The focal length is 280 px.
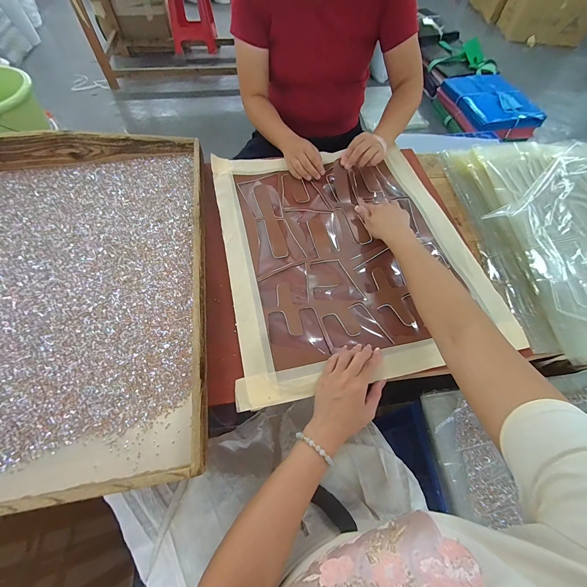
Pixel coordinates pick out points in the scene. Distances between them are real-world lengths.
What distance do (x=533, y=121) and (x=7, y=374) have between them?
2585 mm

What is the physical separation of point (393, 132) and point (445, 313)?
0.555 meters

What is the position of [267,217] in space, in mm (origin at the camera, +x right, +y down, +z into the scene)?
(-59, -169, 636)

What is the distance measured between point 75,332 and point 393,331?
54.8cm

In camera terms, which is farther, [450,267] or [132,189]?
[132,189]

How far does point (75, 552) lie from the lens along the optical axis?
0.644 meters

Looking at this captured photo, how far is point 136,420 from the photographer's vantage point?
41.6 centimetres

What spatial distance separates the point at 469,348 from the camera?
35.2 centimetres

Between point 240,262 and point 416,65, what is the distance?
63.9 centimetres

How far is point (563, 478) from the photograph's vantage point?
0.217m

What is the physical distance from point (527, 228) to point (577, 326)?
7.97 inches

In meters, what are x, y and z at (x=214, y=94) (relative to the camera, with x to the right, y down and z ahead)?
(-0.601, -1.513, 2.162)

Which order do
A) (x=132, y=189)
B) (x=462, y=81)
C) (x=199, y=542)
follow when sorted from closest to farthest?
(x=199, y=542) → (x=132, y=189) → (x=462, y=81)

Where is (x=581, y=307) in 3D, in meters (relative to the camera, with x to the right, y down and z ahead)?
(0.506, 0.025, 0.500)

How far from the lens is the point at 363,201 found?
0.670m

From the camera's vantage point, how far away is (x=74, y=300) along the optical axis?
0.510m

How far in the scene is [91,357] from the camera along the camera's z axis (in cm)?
46.0

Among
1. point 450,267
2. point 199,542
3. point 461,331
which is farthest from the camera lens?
point 450,267

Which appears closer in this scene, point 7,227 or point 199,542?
point 199,542

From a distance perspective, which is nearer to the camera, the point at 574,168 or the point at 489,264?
the point at 489,264

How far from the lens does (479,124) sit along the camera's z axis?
175.0 cm

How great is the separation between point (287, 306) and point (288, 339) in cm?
6.3

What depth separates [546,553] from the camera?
198 mm
